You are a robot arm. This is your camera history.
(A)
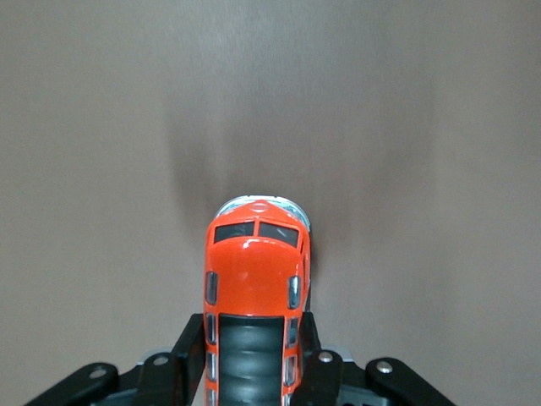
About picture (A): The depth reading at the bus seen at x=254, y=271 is 13.2 centimeters.
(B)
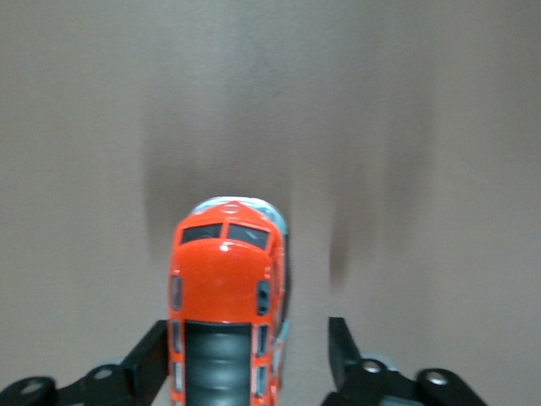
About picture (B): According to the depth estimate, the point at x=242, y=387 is 13.4 centimeters from the camera.
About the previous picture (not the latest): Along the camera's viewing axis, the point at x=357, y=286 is 18.4 centimeters out.
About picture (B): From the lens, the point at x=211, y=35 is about 16.1 centimeters away.
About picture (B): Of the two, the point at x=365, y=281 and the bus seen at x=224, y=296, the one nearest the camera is the bus seen at x=224, y=296.
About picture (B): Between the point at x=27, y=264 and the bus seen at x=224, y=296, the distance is 12.4 centimeters.
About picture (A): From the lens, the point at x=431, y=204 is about 17.5 centimeters away.
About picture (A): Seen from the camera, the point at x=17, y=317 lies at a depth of 19.7 centimeters.
